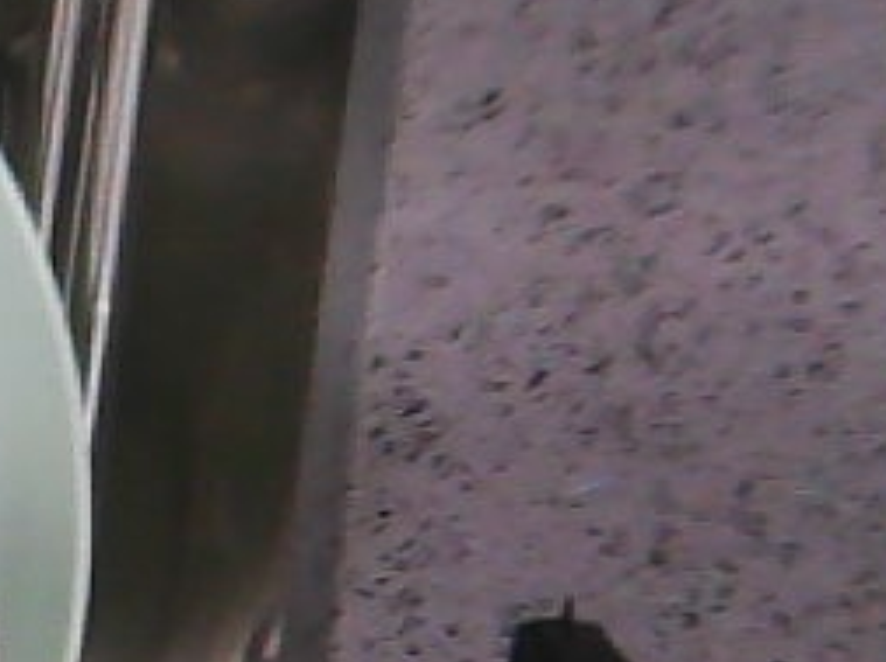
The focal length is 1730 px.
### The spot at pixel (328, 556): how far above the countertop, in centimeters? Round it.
approximately 0 cm

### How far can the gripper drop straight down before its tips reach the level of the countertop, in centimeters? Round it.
approximately 8 cm

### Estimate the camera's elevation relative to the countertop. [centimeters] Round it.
approximately 19 cm

